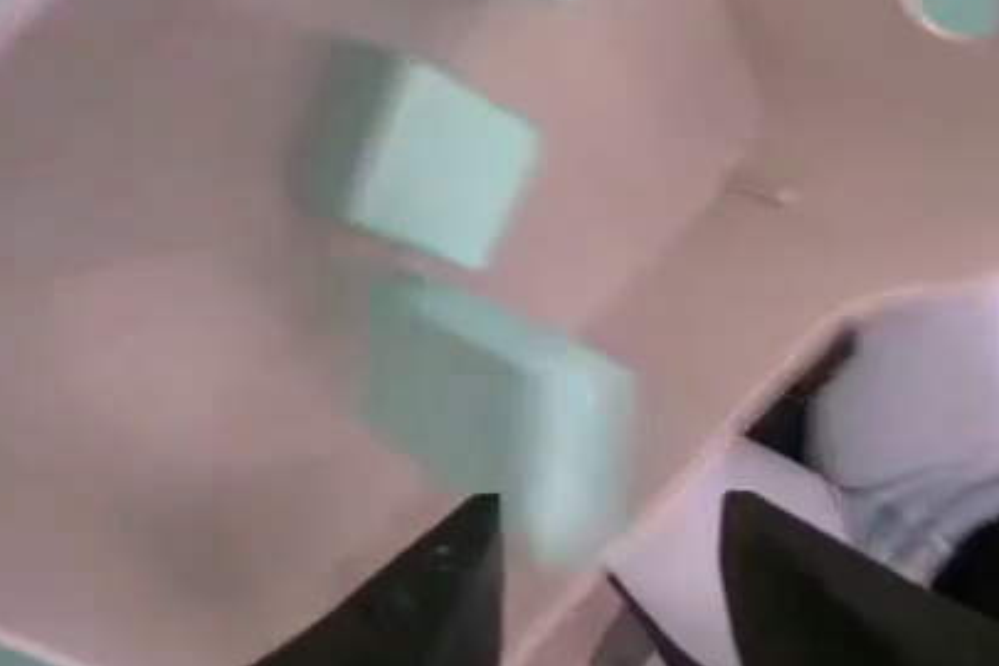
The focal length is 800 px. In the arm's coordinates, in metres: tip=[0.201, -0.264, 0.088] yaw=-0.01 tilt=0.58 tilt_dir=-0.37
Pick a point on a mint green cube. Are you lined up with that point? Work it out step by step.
Mint green cube: at (425, 154)
Going straight down, the gripper lands at: (354, 289)
Gap right in the image ≈ 0.011 m
Gap up in the image ≈ 0.033 m
Image right, in the arm's axes = (cos(yaw), sin(yaw)) = (cos(-0.01), sin(-0.01)) = (1.000, -0.010)
Image up, in the arm's axes = (-sin(yaw), cos(yaw)) = (0.010, 1.000)
Move = gap right × image right + gap up × image up = 0.011 × (1.000, -0.010) + 0.033 × (0.010, 1.000) = (0.011, 0.033) m
New position = tip + move = (0.201, -0.264) + (0.011, 0.033) = (0.212, -0.231) m
Distance to move = √(0.011² + 0.033²) = 0.035 m
Lined up (within 0.02 m)? 0.035 ≥ 0.02, so no
